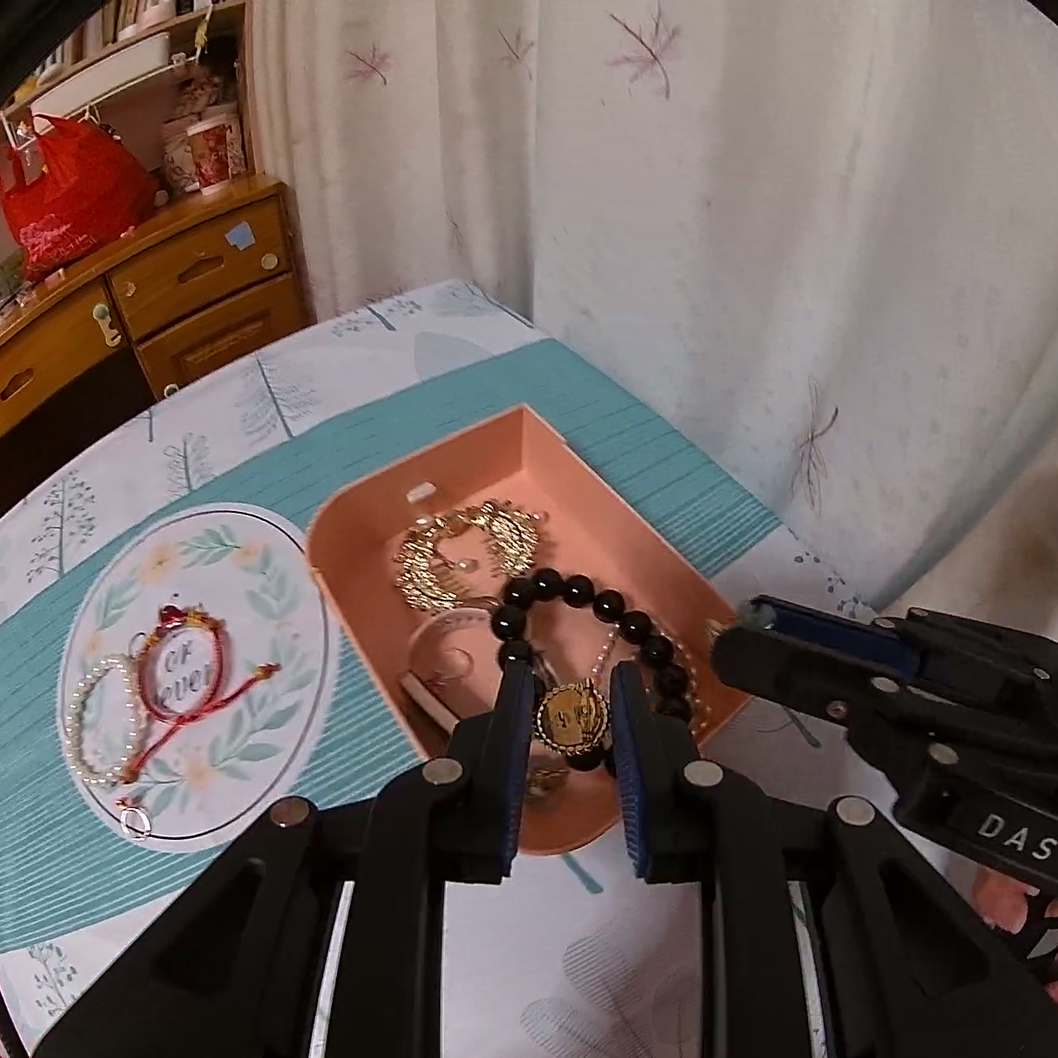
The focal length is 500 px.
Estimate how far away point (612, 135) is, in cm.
21.3
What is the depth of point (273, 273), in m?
0.690
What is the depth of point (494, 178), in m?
0.357
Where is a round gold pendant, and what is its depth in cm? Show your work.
Position in the image: (572, 710)
Opposite edges: (564, 684), (577, 755)
Span in pixels = √((577 - 564)² + (755 - 684)²) = 72 px
Real span ≈ 1.8 cm
Depth = focal length × real span / span in pixels = 500 × 1.8 / 72 = 12.5 cm
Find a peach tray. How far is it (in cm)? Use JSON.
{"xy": [513, 456], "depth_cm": 26.8}
